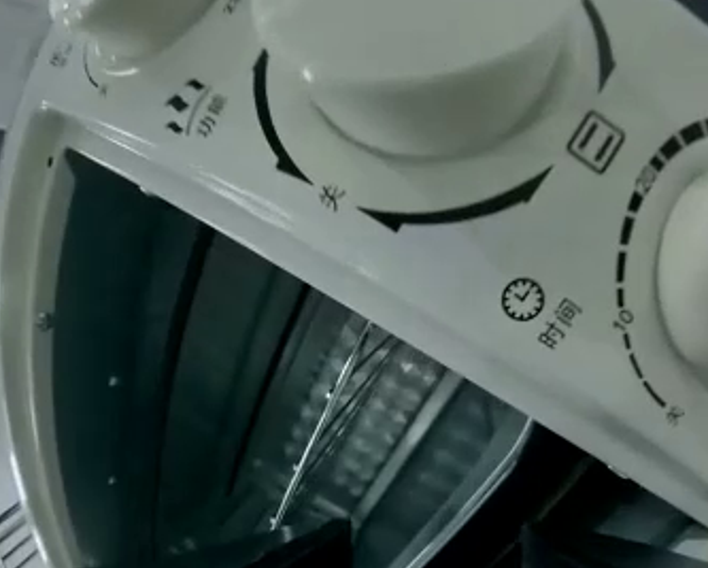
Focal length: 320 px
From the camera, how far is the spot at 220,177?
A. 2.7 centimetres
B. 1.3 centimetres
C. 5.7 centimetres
C
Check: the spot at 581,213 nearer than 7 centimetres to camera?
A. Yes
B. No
A
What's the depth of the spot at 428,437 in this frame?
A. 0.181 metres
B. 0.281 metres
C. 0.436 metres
B
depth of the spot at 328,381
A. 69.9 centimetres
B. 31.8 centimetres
B
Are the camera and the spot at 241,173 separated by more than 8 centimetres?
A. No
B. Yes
A
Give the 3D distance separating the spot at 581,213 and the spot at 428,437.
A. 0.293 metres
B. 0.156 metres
A
